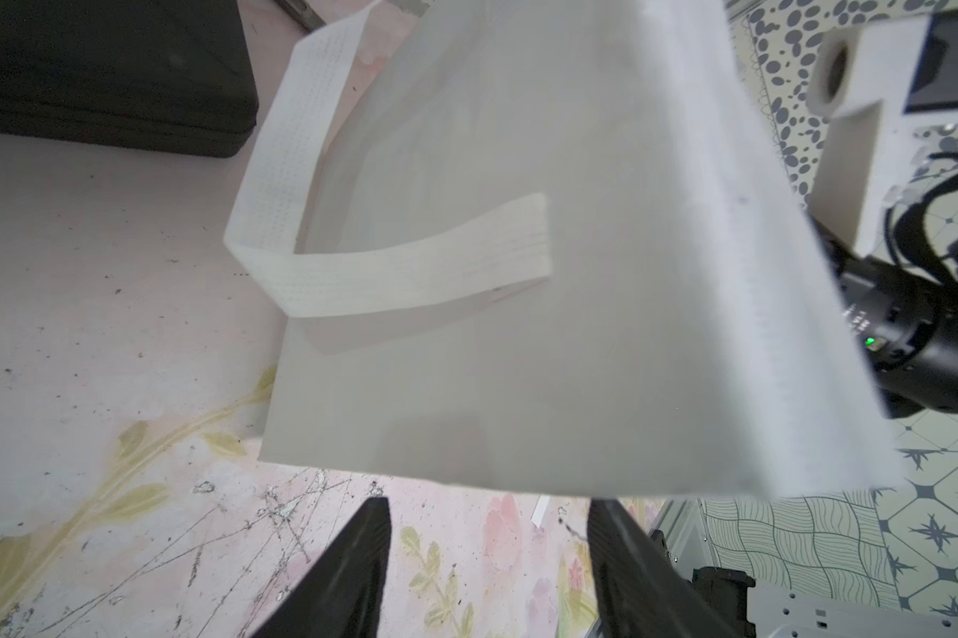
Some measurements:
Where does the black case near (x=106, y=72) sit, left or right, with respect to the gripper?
For the black case near (x=106, y=72), it's left.
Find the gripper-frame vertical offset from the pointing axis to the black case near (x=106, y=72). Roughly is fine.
It's 4 inches up.
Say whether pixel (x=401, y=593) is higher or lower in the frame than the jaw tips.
In the frame, pixel (x=401, y=593) appears lower than the jaw tips.
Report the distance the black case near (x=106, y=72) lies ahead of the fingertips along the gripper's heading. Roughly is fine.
About 5 inches along the axis.
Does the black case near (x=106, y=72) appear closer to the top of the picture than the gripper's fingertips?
Yes.
